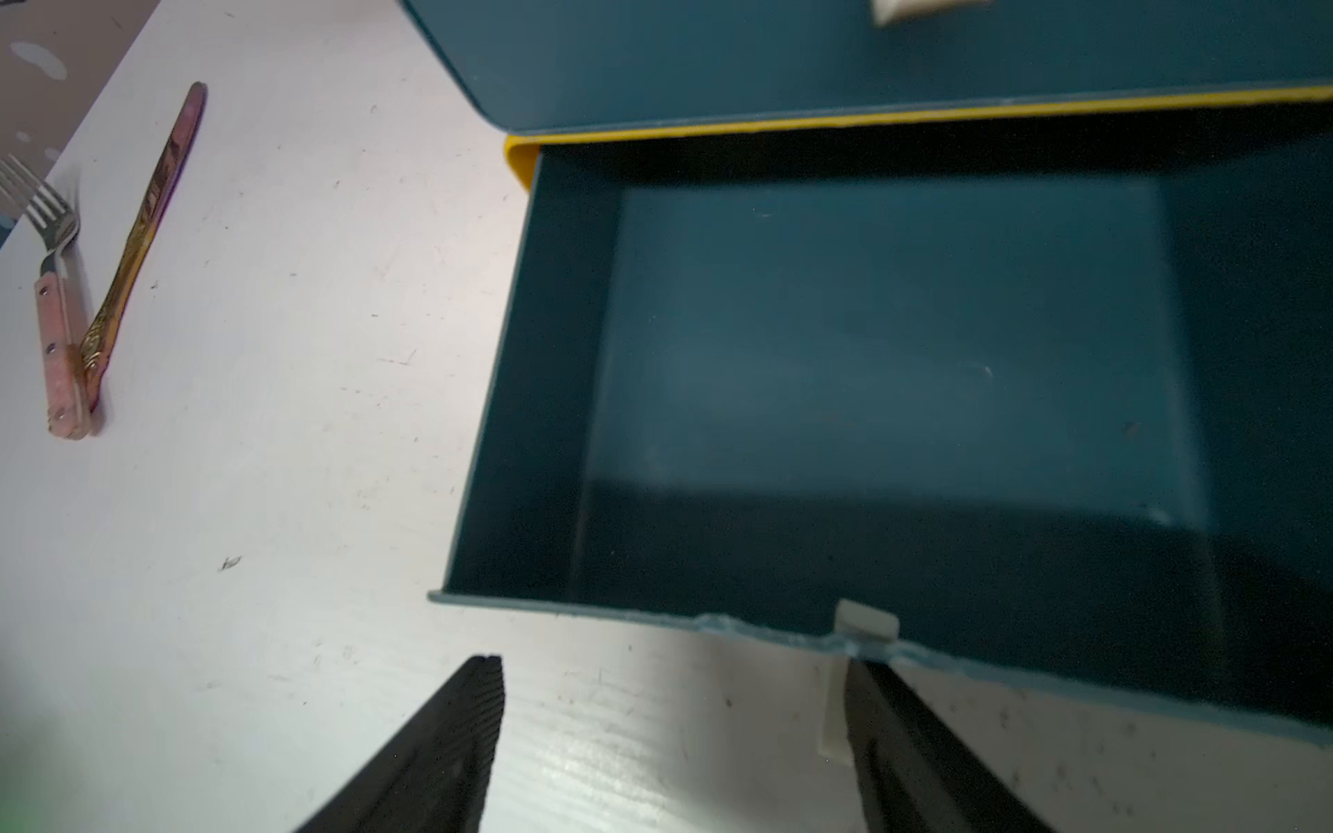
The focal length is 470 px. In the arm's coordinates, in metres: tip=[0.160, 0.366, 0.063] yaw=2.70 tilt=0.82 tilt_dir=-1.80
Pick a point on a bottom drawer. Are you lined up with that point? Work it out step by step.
Bottom drawer: at (519, 403)
Where the gripper would land if lowered straight down: (707, 647)
Error right in the picture ≈ -0.044 m
Error up in the picture ≈ 0.061 m
Picture right, in the arm's axes = (cos(yaw), sin(yaw)) = (cos(2.70), sin(2.70)) = (-0.904, 0.427)
Picture up, in the arm's axes = (-sin(yaw), cos(yaw)) = (-0.427, -0.904)
Move = error right · picture right + error up · picture up = -0.044 · (-0.904, 0.427) + 0.061 · (-0.427, -0.904) = (0.014, -0.074) m
New position = tip + move = (0.160, 0.366) + (0.014, -0.074) = (0.174, 0.292) m
Length of the move = √(0.014² + (-0.074)²) = 0.075 m
Lined up (within 0.02 m)? 0.075 ≥ 0.02, so no
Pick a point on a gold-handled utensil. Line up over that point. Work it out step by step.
Gold-handled utensil: at (144, 216)
Where the gripper would land if lowered straight down: (707, 647)
Error right in the picture ≈ -0.340 m
Error up in the picture ≈ 0.212 m
Picture right, in the arm's axes = (cos(yaw), sin(yaw)) = (cos(2.70), sin(2.70)) = (-0.904, 0.427)
Picture up, in the arm's axes = (-sin(yaw), cos(yaw)) = (-0.427, -0.904)
Move = error right · picture right + error up · picture up = -0.340 · (-0.904, 0.427) + 0.212 · (-0.427, -0.904) = (0.217, -0.337) m
New position = tip + move = (0.160, 0.366) + (0.217, -0.337) = (0.377, 0.029) m
Length of the move = √(0.217² + (-0.337)²) = 0.401 m
Lined up already (within 0.02 m)? 0.401 ≥ 0.02, so no
